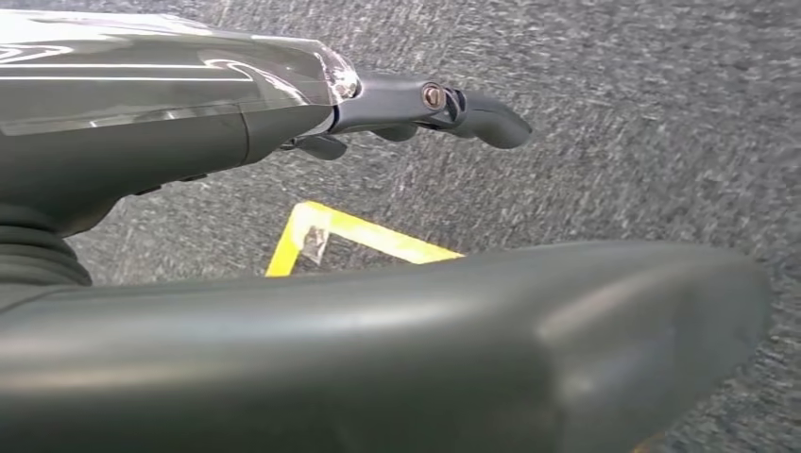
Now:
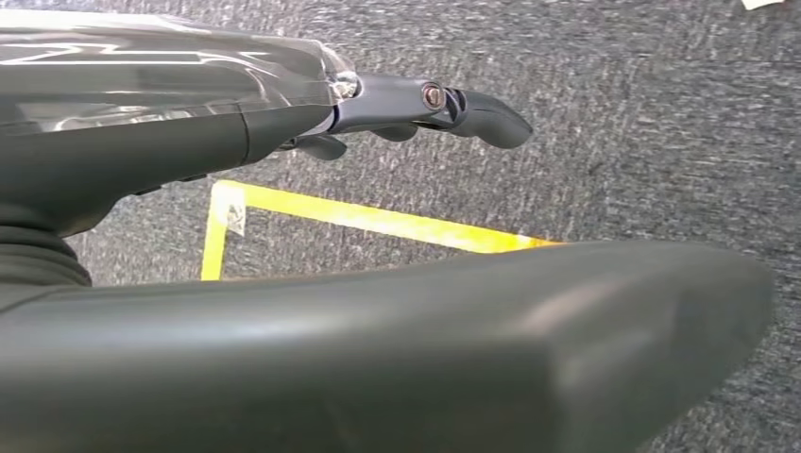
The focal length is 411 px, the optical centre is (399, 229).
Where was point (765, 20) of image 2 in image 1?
out of view
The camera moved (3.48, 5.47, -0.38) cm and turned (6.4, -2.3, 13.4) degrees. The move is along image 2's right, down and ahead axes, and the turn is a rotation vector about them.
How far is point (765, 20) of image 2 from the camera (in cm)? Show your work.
Same point in image 1: out of view, so can't triangulate
Depth by eye ≈ 28.7 cm
